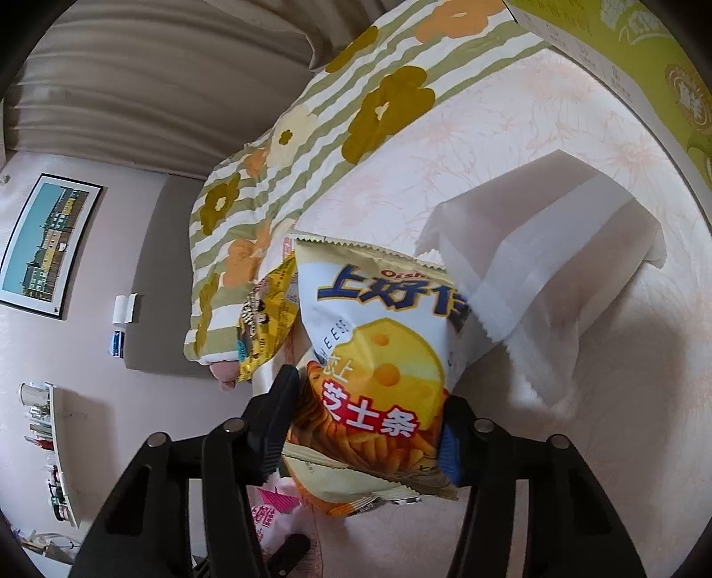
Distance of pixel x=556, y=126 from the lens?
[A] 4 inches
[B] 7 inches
A

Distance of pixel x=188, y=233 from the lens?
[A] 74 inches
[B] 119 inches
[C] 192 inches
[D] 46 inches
D

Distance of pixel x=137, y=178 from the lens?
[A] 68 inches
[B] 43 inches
B

